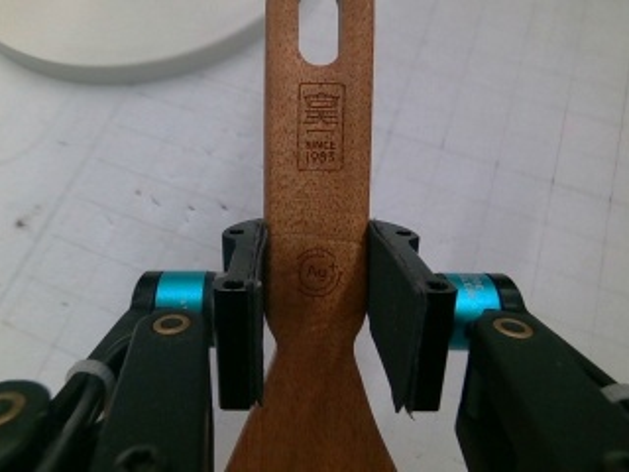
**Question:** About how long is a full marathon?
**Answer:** About 42.2 kilometres

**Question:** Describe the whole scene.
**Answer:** Two black gripper jaws close in from either side on a brown wooden utensil with engraved markings and a slot near its top. Beneath it is a whitish surface with faint grid lines. Part of a pale, rounded object shows in the upper left corner.

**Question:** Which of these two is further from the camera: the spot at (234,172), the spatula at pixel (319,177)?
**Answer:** The spot at (234,172)

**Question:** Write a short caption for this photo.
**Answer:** A robotic gripper holds a wooden utensil above a pale surface marked with faint lines.

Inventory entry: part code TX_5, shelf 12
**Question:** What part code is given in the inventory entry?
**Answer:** TX_5

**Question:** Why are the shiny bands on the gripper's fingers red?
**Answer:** The shiny bands aren't red; they are bright blue.

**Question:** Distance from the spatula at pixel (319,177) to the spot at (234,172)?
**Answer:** About 10.9 centimeters

